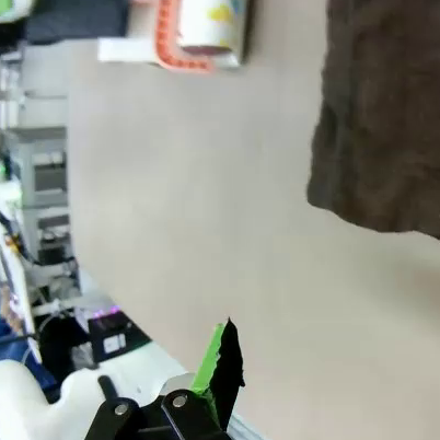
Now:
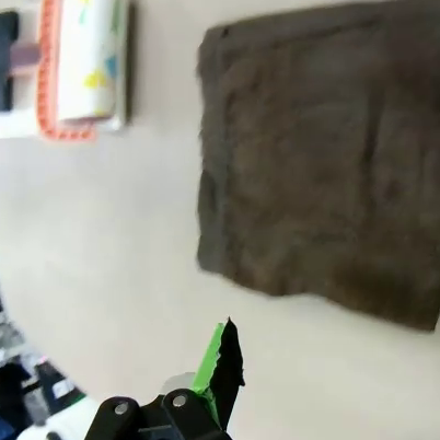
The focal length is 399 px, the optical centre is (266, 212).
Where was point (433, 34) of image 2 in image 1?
out of view
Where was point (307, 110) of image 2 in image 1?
[435, 51]
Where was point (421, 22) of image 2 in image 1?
out of view
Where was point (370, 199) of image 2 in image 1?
out of view
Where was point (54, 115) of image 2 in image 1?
[173, 42]
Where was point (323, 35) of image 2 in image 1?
out of view
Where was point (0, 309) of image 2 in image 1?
[62, 260]
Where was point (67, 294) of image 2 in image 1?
[150, 234]
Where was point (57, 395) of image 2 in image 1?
[107, 350]
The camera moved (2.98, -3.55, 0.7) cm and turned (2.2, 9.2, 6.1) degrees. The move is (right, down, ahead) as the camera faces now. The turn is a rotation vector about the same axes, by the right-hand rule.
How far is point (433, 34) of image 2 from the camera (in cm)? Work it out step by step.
In image 1: out of view, so can't triangulate
Estimated depth ≈ 16.0 cm
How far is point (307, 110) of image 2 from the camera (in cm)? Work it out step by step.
In image 1: (435, 51)
Lens distortion: too large to triangulate
Estimated depth ≈ 20.4 cm
